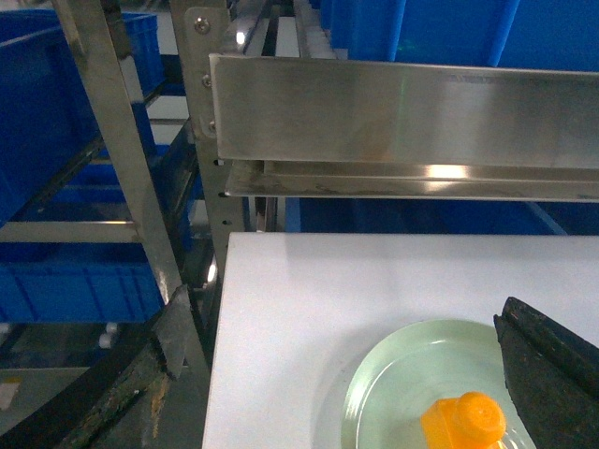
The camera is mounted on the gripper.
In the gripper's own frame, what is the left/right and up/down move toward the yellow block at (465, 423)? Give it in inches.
right: 3.0, then down: 4.7
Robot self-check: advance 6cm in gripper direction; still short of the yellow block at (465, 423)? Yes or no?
no
